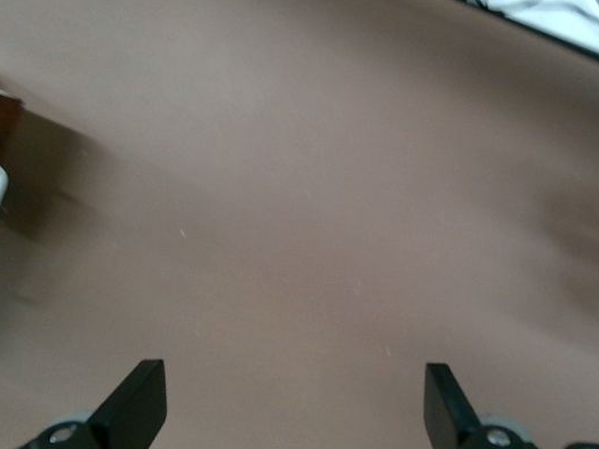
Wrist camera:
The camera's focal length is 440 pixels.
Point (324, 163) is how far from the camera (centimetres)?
63
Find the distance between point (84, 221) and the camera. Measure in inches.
27
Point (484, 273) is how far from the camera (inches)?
24
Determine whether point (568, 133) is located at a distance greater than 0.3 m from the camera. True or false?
True.
